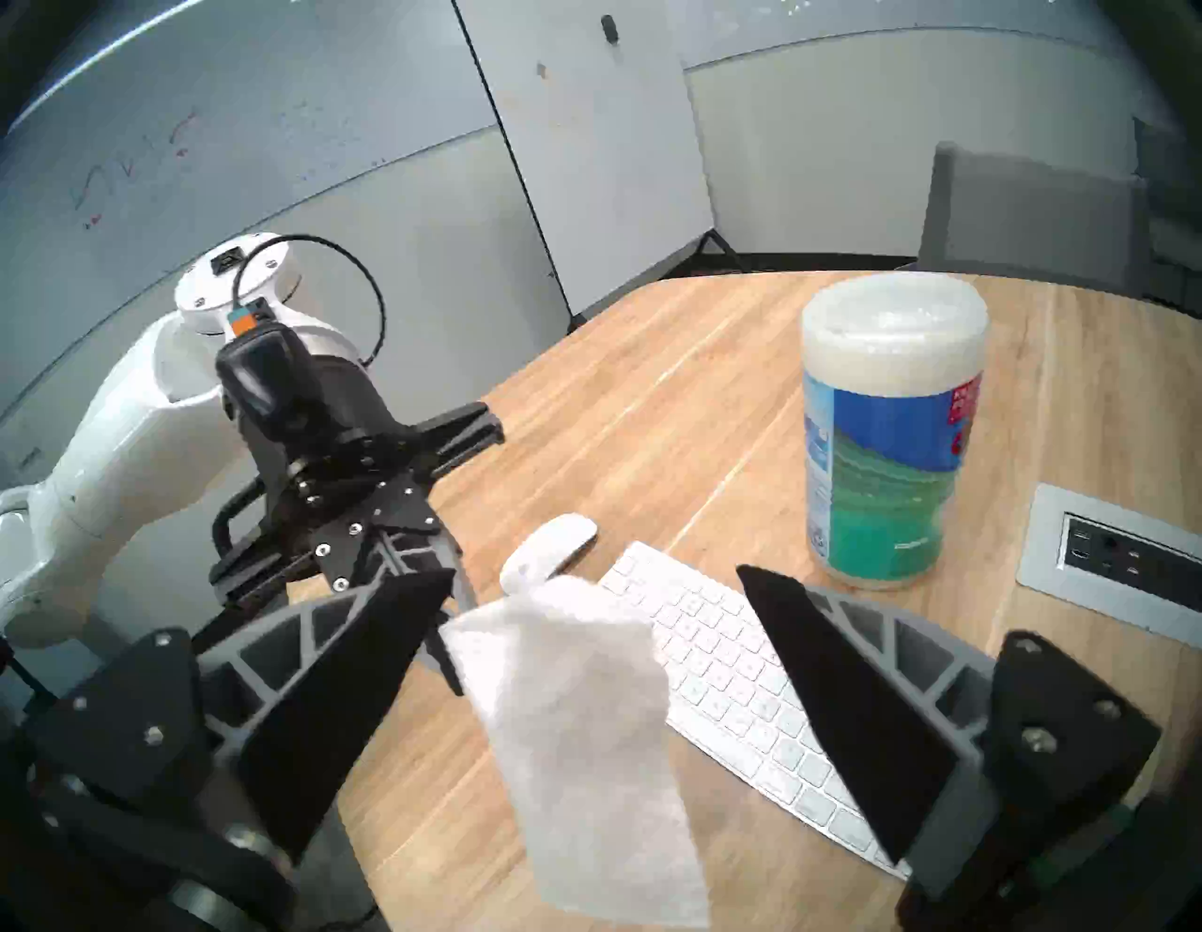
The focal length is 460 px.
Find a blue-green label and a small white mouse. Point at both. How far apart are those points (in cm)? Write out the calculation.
Blue-green label: at (882, 457), depth ≈ 25.4 cm
Small white mouse: at (561, 539), depth ≈ 46.5 cm
Offset in the image plane ≈ 22.0 cm
Depth offset = 46.5 − 25.4 = 21.1 cm
Straight-line distance = √(offset in the image plane² + depth offset²) = √(22.0² + 21.1²) = 30.5 cm
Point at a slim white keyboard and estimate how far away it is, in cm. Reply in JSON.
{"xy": [736, 707], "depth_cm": 29.9}
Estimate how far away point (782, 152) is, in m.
2.174
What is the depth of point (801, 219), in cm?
234.0
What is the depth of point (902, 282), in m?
0.255
